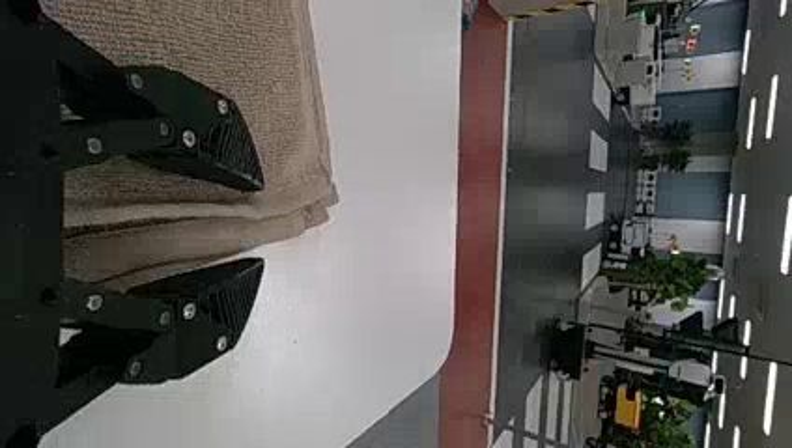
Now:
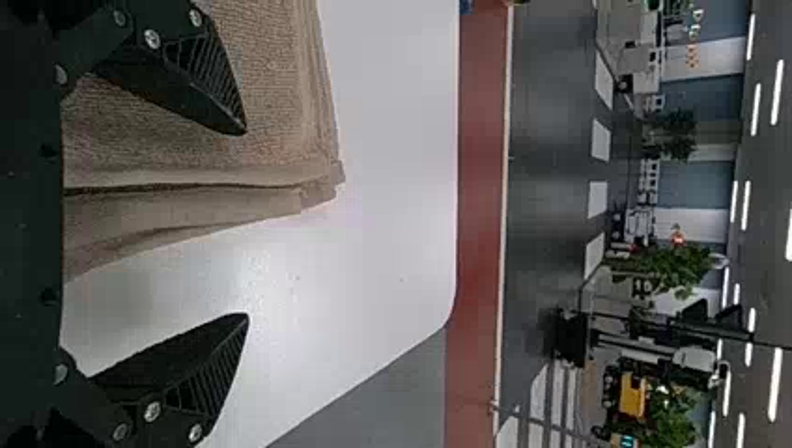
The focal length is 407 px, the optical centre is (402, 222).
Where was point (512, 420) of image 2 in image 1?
[507, 434]
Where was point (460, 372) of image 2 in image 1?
[456, 385]
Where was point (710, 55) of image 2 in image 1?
[706, 68]
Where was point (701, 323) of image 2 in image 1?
[696, 337]
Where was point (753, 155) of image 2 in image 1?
[748, 167]
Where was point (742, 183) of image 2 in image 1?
[737, 196]
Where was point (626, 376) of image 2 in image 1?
[622, 388]
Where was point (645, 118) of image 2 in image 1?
[642, 129]
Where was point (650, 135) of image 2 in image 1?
[647, 146]
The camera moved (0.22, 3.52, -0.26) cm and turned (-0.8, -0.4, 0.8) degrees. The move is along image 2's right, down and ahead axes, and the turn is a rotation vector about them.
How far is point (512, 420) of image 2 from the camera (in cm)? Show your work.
Match in image 1: (507, 434)
Lens distortion: small
Corrected for the turn = (507, 434) rotated by (0.8, 0.4, -0.8) degrees = (512, 426)
Shift in y = 426 - 420 = 6 px, too small to triangulate
Depth by eye: about 342.7 cm
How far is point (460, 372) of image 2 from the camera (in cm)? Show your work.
Match in image 1: (456, 385)
Lens distortion: small
Corrected for the turn = (456, 385) rotated by (0.8, 0.4, -0.8) degrees = (461, 378)
Shift in y = 378 - 372 = 6 px, too small to triangulate
Depth by eye: about 254.9 cm
